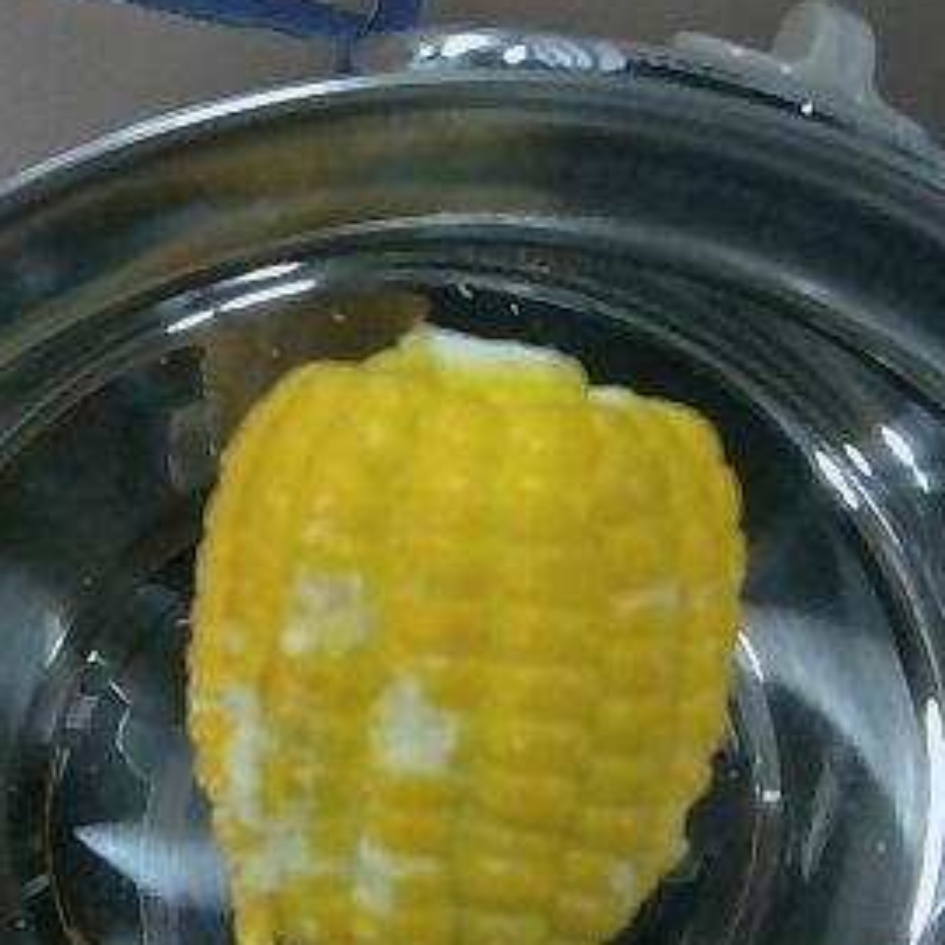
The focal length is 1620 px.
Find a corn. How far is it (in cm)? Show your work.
Pixel: (477, 551)
Opposite edges: (199, 769), (682, 833)
Span in pixels = sqrt((682 - 199)^2 + (833 - 769)^2) = 487 px
Physical span: about 4.5 cm
Distance from the camera = focal length * physical span / span in pixels = 1620 * 4.5 / 487 = 15.0 cm
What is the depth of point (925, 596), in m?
0.250
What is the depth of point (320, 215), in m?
0.192
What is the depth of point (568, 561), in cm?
14.2
